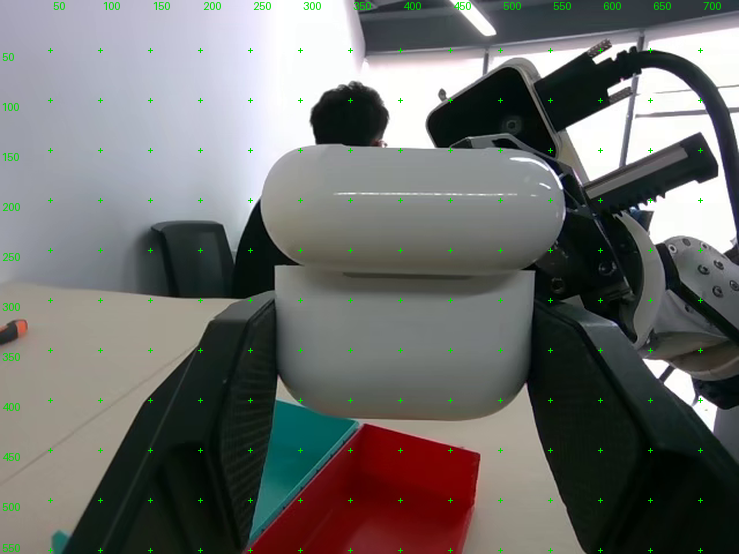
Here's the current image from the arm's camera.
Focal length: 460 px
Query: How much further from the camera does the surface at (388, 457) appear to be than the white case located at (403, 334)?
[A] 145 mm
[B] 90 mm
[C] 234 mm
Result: [C]
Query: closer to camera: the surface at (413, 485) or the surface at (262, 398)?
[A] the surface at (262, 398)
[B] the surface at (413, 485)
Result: [A]
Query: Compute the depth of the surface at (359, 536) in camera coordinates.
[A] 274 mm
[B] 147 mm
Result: [A]
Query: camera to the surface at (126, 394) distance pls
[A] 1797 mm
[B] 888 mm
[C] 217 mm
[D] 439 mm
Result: [D]
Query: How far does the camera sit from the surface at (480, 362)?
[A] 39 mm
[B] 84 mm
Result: [B]
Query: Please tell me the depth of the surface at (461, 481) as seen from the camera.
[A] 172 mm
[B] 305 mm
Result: [B]
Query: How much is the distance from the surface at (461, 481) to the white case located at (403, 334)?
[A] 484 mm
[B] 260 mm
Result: [B]
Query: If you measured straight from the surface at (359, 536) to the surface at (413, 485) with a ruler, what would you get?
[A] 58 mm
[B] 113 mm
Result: [A]
